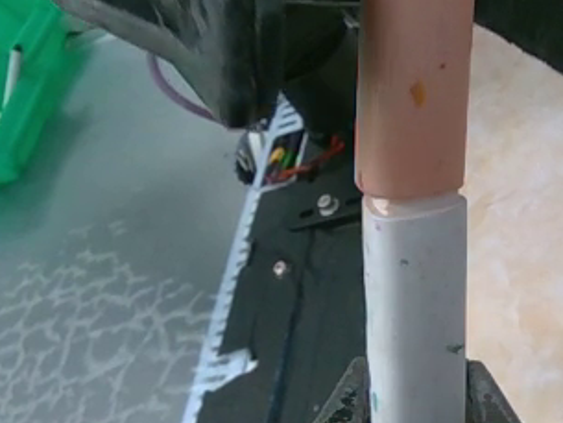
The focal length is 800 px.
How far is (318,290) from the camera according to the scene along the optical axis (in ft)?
1.574

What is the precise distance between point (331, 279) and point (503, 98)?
15.7cm

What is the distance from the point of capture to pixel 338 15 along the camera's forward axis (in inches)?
19.51

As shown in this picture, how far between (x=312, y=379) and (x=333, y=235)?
0.100m

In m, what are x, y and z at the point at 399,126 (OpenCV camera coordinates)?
(0.013, -0.009, 0.086)

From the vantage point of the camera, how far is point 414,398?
0.096 meters

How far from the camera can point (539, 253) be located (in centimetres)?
40.2

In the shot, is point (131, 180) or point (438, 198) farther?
point (131, 180)

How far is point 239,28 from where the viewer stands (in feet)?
0.225

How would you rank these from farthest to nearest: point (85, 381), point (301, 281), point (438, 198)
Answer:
point (85, 381)
point (301, 281)
point (438, 198)

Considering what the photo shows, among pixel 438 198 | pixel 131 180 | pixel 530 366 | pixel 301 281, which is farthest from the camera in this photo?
pixel 131 180

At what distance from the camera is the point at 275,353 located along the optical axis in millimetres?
465

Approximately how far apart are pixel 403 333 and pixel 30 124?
0.783 metres

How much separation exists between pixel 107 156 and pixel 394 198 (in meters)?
0.672

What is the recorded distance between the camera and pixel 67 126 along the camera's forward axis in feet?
2.731

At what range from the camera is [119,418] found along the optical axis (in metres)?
0.512

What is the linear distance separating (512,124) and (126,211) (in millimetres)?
326

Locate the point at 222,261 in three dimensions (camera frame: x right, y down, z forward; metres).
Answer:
(-0.037, 0.034, 0.552)

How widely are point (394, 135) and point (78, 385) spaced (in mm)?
509

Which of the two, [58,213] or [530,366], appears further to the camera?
[58,213]

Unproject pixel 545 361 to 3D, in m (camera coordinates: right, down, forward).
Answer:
(0.124, 0.071, 0.360)

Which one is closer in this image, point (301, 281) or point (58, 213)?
point (301, 281)

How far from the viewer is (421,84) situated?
0.084 metres
